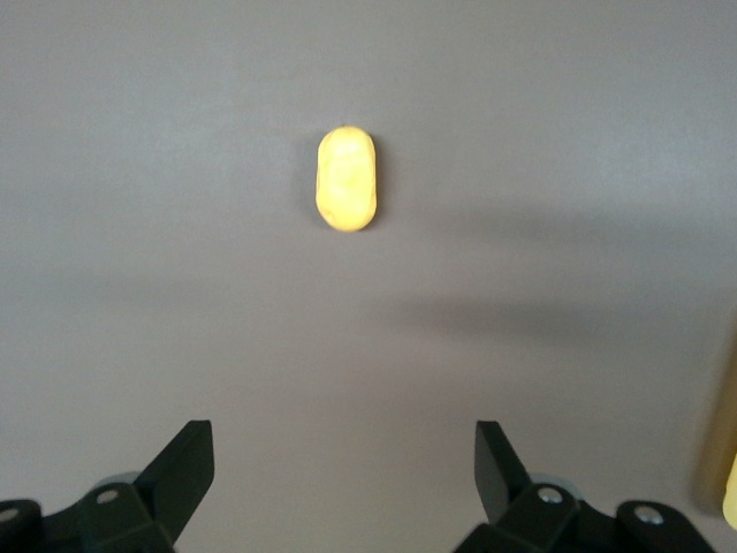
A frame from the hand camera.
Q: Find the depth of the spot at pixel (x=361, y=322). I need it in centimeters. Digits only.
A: 42.6
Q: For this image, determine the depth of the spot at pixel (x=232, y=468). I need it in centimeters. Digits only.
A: 46.7
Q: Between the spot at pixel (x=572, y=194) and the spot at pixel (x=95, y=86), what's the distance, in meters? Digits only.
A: 0.437
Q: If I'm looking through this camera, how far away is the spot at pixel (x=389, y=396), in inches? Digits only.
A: 17.3
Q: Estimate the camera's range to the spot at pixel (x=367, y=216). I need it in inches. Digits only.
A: 14.8
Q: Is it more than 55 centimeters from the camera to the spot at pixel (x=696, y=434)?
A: No
